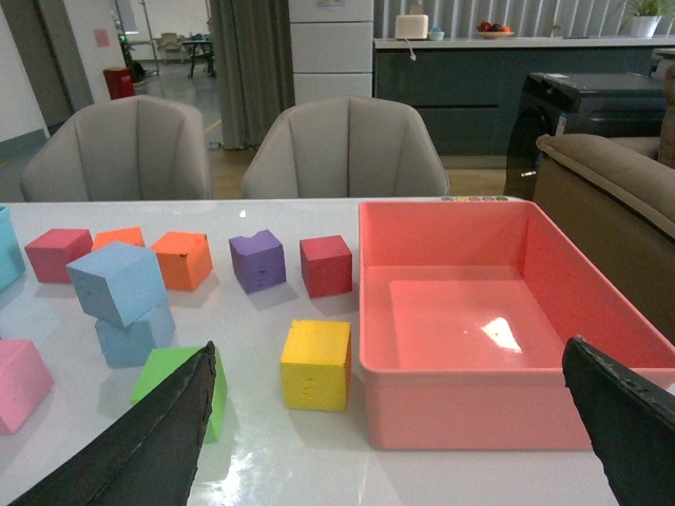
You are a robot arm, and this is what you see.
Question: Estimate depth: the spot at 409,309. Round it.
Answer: The camera is 54 centimeters from the spot at 409,309.

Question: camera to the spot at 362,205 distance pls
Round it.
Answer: Around 58 centimeters.

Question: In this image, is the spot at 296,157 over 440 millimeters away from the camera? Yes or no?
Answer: yes

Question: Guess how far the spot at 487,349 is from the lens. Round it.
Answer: Approximately 48 centimeters.

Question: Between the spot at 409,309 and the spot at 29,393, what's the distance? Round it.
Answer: Straight line: 42 centimeters.

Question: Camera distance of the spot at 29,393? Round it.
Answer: About 40 centimeters.

